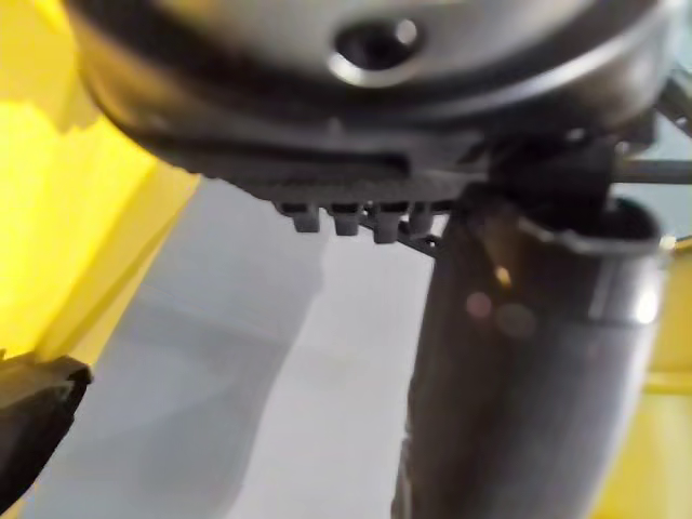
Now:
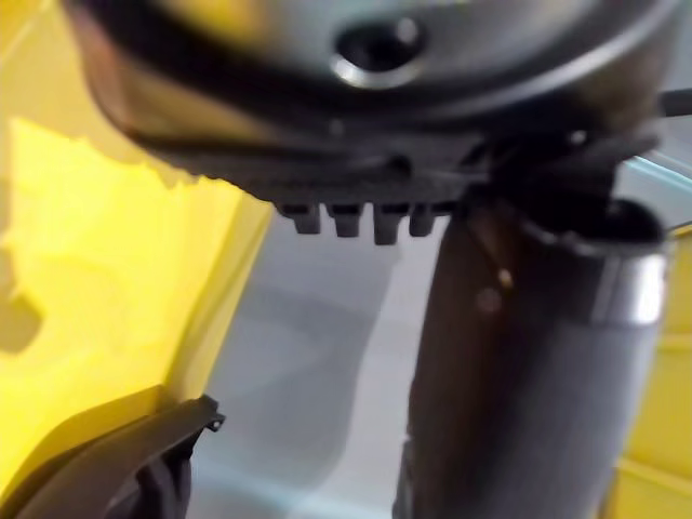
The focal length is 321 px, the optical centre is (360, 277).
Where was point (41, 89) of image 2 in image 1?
out of view
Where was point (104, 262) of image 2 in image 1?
out of view
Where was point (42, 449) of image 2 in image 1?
out of view
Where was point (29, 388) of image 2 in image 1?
out of view
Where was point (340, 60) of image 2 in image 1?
moved
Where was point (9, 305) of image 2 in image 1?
out of view
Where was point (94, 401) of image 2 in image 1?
out of view
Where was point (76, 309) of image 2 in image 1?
out of view
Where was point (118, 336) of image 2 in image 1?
out of view
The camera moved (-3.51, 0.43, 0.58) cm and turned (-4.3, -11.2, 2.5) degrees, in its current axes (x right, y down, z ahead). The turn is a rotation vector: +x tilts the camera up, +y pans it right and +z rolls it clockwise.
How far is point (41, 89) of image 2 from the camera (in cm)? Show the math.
In image 1: out of view, so can't triangulate
Depth ≈ 7.2 cm
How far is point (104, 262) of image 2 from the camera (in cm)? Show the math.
In image 1: out of view, so can't triangulate
Depth ≈ 11.4 cm
